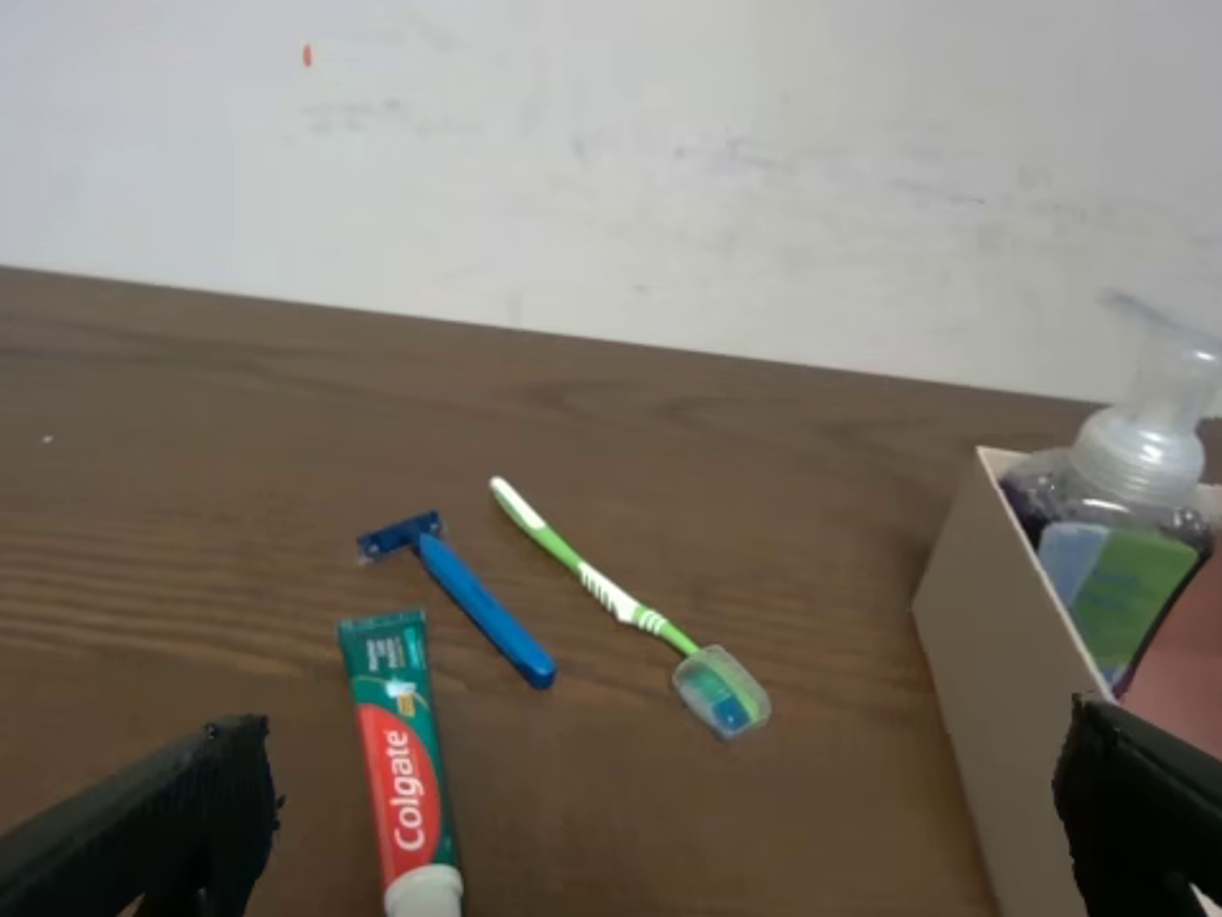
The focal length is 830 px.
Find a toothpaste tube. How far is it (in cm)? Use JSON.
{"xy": [380, 640], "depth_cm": 31.9}
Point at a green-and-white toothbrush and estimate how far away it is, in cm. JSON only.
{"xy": [714, 683], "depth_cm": 32.0}
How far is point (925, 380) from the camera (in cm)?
64.6
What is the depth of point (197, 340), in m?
0.529
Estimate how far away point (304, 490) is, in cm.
41.1
